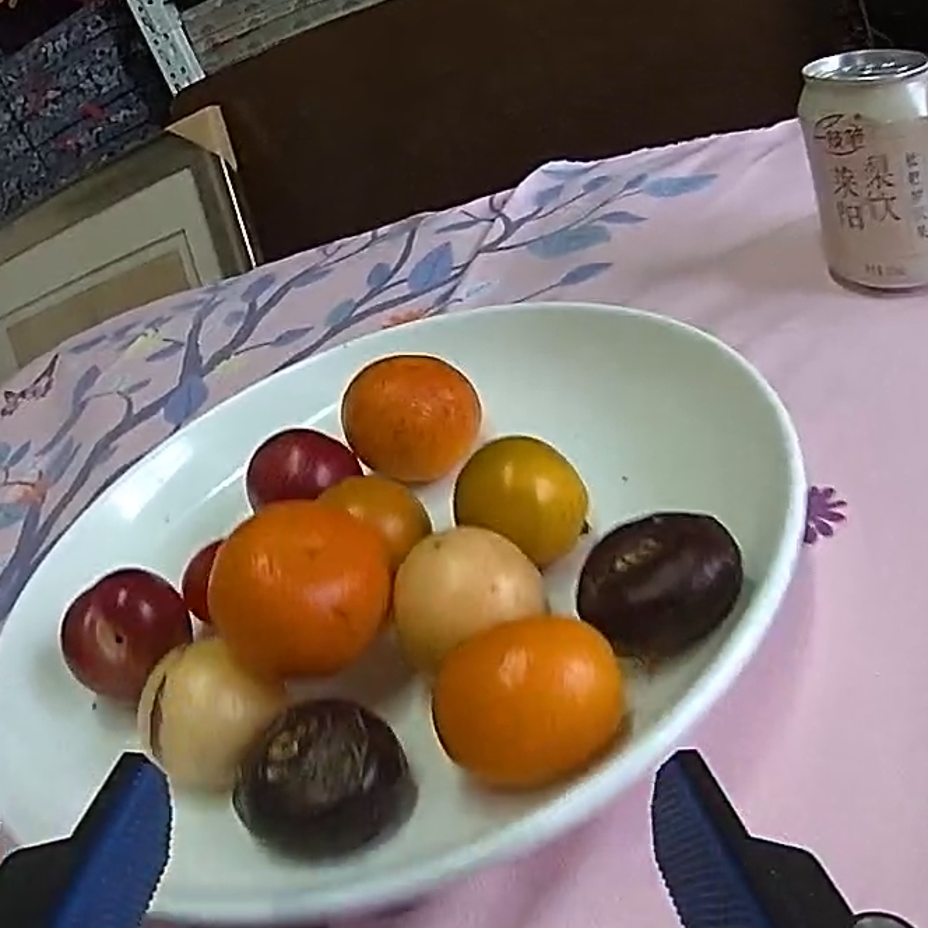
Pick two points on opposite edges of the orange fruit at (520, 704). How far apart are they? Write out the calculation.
True span ≈ 4.0 cm
Edge pixels: (435, 729), (620, 676)
Span in the image = √((620 - 435)² + (729 - 676)²) = 192 px
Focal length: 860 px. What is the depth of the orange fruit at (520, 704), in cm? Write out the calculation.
Depth = focal length × true span / span in the image = 860 × 4.0 / 192 = 17.9 cm
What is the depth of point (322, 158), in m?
1.099
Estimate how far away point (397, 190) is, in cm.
110.0
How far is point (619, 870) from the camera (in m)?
0.171
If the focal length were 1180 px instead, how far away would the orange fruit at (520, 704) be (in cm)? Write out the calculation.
Depth = focal length × true span / span in the image = 1180 × 4.0 / 192 = 24.6 cm
